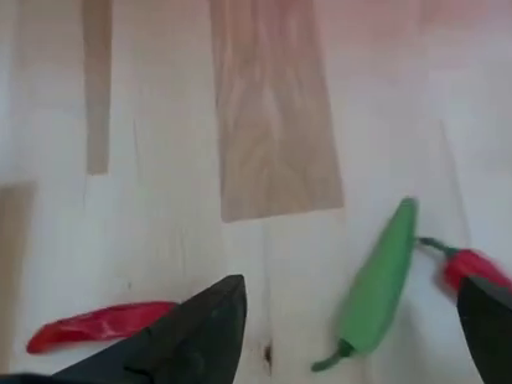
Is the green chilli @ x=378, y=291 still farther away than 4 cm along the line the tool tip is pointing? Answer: No.
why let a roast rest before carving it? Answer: Resting helps the meat hold on to its juices when you cut it.
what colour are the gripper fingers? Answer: Black
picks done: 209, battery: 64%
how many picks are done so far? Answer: 209 picks
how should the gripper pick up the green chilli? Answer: Gently, around the middle
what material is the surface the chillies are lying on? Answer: Wood
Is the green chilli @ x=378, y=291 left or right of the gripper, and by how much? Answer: Right: 1.0 cm.
